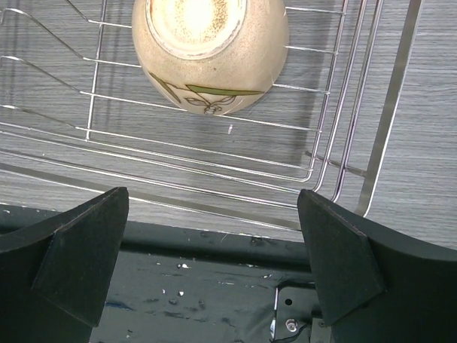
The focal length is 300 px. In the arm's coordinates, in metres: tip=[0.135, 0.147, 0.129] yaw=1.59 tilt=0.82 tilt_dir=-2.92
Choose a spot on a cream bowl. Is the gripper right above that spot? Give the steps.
Cream bowl: pixel (210, 38)
Where the gripper would land: (241, 171)
Error right in the image ~ -0.007 m
Error up in the image ~ 0.086 m
Image right, in the arm's axes = (cos(yaw), sin(yaw)) = (cos(1.59), sin(1.59)) = (-0.019, 1.000)
Image up, in the arm's axes = (-sin(yaw), cos(yaw)) = (-1.000, -0.019)
Move = error right * image right + error up * image up = -0.007 * (-0.019, 1.000) + 0.086 * (-1.000, -0.019) = (-0.086, -0.009) m
New position = tip + move = (0.135, 0.147) + (-0.086, -0.009) = (0.049, 0.138) m
Distance to move = sqrt((-0.086)**2 + (-0.009)**2) = 0.086 m
Lined up (within 0.02 m)? 0.086 >= 0.02, so no
